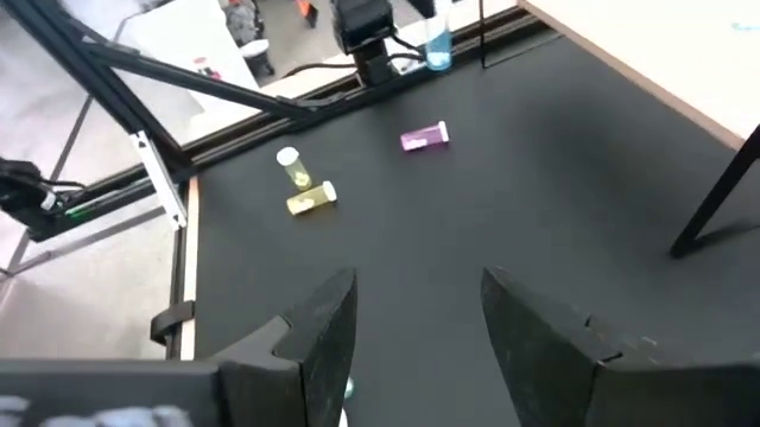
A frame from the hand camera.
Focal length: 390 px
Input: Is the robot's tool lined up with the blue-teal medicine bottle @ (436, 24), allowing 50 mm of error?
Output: nope
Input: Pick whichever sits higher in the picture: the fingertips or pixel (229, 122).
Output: pixel (229, 122)
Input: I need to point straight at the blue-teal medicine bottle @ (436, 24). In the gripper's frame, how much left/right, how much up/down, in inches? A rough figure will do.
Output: right 2 in / up 4 in
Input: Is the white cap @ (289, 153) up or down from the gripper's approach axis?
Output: down
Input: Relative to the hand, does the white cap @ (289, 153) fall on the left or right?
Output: left
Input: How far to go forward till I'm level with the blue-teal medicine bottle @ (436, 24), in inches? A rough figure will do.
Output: 12 in
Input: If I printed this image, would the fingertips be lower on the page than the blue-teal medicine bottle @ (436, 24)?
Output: yep
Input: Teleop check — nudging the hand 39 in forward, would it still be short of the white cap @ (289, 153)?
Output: nope
